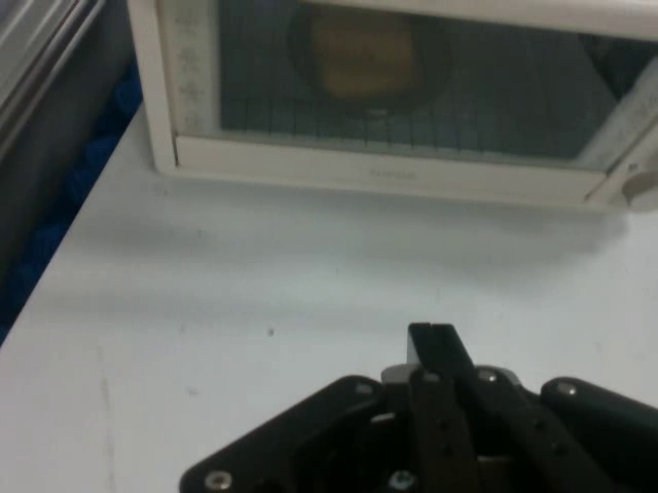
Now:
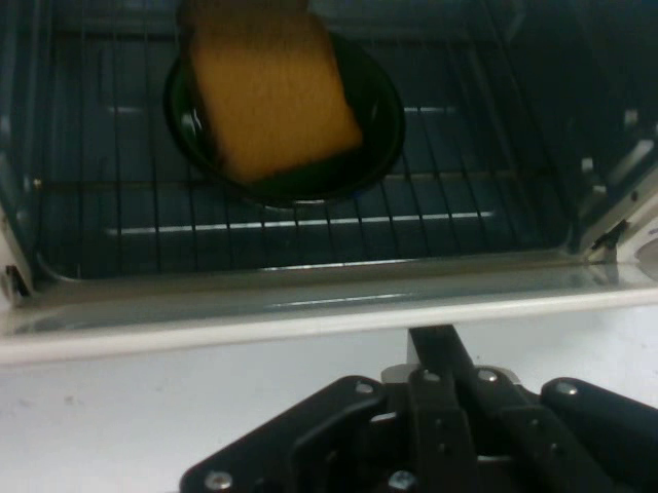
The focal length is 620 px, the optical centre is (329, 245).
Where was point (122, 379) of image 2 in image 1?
[234, 224]
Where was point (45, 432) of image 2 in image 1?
[182, 246]
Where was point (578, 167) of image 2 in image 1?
[584, 117]
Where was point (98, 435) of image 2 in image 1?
[215, 254]
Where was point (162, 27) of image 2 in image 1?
out of view
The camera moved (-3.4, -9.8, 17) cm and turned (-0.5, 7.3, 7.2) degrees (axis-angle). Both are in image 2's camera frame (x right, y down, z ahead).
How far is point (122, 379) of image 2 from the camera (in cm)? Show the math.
In image 1: (234, 224)
Lens distortion: small
With the camera's turn undone = (234, 224) rotated by (0.5, -7.3, -7.2) degrees = (149, 235)
Parallax in y = 235 - 379 = -144 px
Pixels from centre = 235 - 245 = -10 px
Depth = (focal length * move down - pixels from centre * move ahead) / parallax = (620 * (-9.8) - (-10) * 17) / (-144) = (-6076 - (-170)) / (-144) = -5906 / (-144) = 41.0 cm
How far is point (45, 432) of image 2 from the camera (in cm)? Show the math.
In image 1: (182, 246)
Lens distortion: small
With the camera's turn undone = (182, 246) rotated by (0.5, -7.3, -7.2) degrees = (97, 265)
Parallax in y = 265 - 432 = -167 px
Pixels from centre = 265 - 245 = 20 px
Depth = (focal length * move down - pixels from centre * move ahead) / parallax = (620 * (-9.8) - 20 * 17) / (-167) = (-6076 - 340) / (-167) = -6416 / (-167) = 38.4 cm
